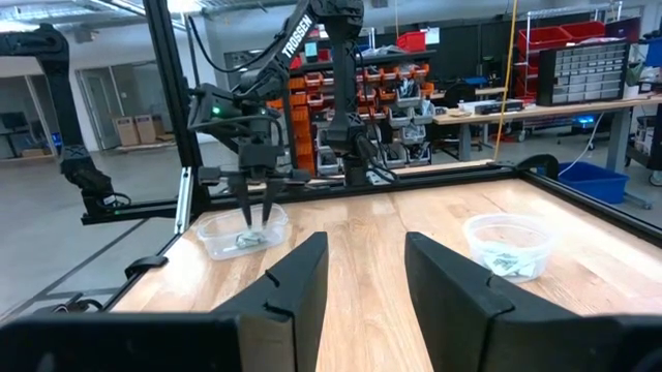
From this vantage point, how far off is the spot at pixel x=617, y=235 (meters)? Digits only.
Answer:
0.46
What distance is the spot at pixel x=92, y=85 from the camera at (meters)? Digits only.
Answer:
4.66
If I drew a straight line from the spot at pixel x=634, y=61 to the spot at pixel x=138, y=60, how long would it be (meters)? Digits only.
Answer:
5.45
